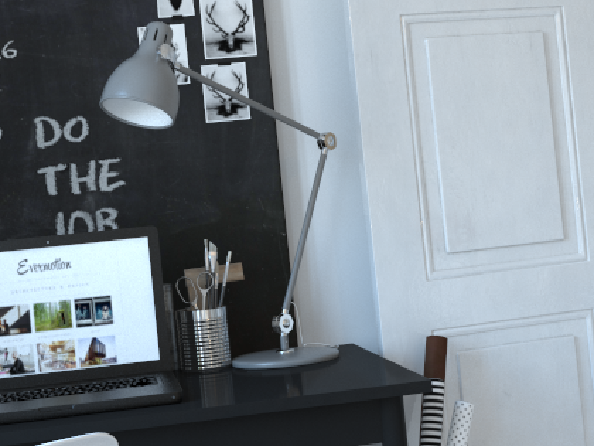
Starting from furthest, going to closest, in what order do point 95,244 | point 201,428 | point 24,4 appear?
1. point 24,4
2. point 95,244
3. point 201,428

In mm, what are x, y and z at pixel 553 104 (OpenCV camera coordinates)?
(605, -281, 2967)

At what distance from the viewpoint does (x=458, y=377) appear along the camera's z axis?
2.88 meters

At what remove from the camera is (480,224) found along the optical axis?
2894 millimetres

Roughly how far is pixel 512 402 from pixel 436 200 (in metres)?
0.50

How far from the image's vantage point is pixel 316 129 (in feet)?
9.73

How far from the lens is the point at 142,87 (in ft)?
7.72

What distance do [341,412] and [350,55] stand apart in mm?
920

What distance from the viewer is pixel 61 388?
7.94 ft

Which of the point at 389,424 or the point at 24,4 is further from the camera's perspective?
the point at 24,4

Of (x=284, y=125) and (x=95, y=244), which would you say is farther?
(x=284, y=125)

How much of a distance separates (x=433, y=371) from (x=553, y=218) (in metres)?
0.49

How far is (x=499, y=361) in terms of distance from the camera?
290cm

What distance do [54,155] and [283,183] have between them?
54 cm

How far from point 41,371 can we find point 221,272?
460 millimetres

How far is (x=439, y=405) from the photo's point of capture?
2691 millimetres

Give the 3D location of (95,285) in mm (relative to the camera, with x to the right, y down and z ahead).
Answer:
(-403, 124, 2502)

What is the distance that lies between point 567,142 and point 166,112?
3.53 ft

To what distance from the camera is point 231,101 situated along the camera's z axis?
2.87 metres

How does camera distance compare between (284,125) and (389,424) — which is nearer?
(389,424)

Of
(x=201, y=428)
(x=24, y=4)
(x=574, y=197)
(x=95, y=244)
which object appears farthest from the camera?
(x=574, y=197)

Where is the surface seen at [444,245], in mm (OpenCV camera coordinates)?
(337, 51, 2873)

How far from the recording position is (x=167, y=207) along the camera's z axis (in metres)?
2.85
